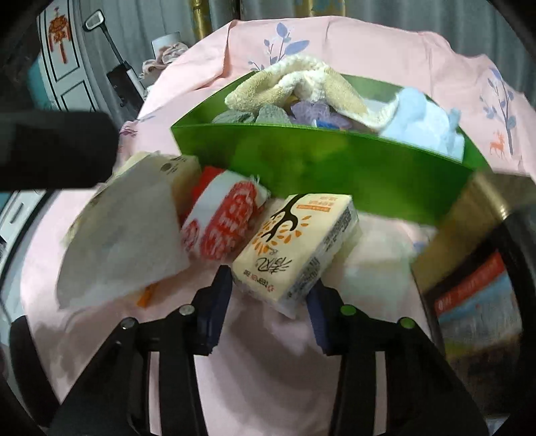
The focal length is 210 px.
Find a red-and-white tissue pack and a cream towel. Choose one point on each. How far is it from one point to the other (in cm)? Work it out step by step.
Red-and-white tissue pack: at (221, 225), depth: about 12.7 cm
Cream towel: at (295, 84), depth: about 17.1 cm
Difference in the image plane: about 14.8 cm
Depth difference = 17.1 - 12.7 = 4.4 cm
Distance = sqrt(difference in the image plane^2 + depth difference^2) = sqrt(14.8^2 + 4.4^2) = 15.4 cm
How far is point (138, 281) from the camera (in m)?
0.10
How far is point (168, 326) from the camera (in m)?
0.06
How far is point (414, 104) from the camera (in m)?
0.13
